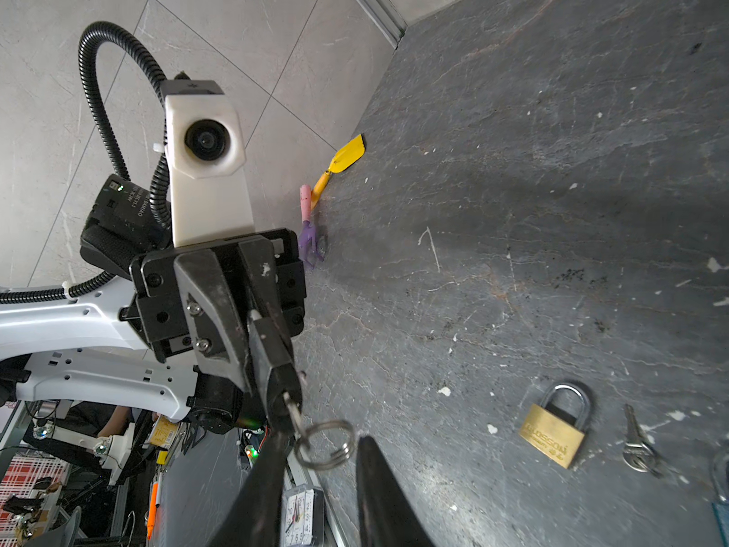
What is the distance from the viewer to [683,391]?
222 mm

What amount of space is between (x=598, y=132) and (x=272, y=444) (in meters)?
0.373

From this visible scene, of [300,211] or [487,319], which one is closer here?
[487,319]

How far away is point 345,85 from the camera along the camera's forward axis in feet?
2.400

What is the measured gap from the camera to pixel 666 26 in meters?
0.313

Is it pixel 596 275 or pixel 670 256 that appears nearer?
pixel 670 256

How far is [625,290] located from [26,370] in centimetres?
58.4

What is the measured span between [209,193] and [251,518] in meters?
0.150

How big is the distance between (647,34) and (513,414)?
1.128ft

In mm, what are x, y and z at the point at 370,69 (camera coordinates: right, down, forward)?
(8, -463, 752)

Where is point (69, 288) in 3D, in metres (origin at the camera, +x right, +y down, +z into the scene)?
(-0.288, 0.014, 0.259)

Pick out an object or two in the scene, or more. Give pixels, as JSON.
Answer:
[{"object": "loose split ring", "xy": [324, 445]}]

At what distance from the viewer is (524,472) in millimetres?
257

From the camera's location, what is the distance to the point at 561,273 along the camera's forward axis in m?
0.293

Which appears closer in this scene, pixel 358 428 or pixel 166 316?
pixel 166 316

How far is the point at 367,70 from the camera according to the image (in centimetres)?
74.9

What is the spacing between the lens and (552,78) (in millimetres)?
374

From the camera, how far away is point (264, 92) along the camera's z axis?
64.1 centimetres
